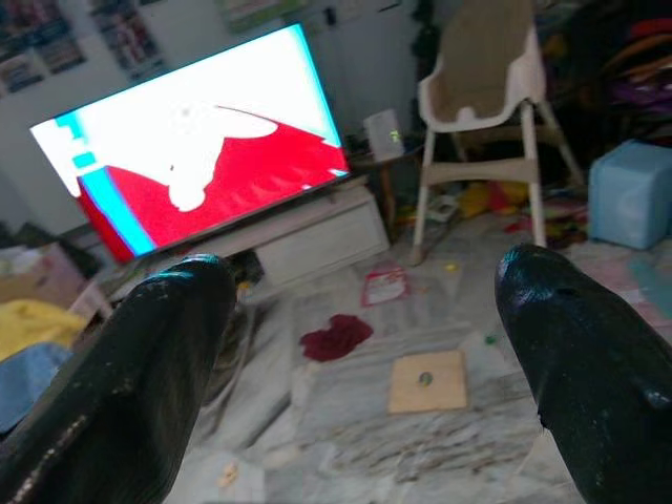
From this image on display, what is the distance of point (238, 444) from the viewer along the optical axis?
1.209 m

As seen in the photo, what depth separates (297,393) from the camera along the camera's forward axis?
1308 mm

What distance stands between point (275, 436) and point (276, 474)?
4.70 inches

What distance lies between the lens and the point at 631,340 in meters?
0.063

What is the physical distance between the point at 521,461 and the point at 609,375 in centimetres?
101.0

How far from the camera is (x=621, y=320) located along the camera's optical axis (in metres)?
0.066

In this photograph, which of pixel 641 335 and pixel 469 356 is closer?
pixel 641 335

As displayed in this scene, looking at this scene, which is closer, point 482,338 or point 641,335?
point 641,335

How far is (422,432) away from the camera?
1.046 m

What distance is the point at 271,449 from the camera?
45.45 inches

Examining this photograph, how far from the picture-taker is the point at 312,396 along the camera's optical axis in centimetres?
127.2

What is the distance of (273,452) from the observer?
1.145m

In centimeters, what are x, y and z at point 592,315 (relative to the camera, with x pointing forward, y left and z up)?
(6.9, -4.1, -1.0)

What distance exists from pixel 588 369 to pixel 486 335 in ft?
4.132

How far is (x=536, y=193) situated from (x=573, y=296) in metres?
1.425

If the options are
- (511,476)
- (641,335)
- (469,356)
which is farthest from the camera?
(469,356)

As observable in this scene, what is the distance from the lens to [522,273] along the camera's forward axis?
0.289ft

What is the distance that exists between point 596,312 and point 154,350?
70mm

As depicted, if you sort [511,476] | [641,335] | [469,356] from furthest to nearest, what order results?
[469,356] → [511,476] → [641,335]

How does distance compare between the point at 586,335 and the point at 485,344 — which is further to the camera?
the point at 485,344

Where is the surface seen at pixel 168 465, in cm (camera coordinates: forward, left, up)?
(7.0, 2.8, -3.5)

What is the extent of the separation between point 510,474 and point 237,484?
2.180 ft

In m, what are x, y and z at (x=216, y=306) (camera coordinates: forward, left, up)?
(0.090, 0.026, -0.012)
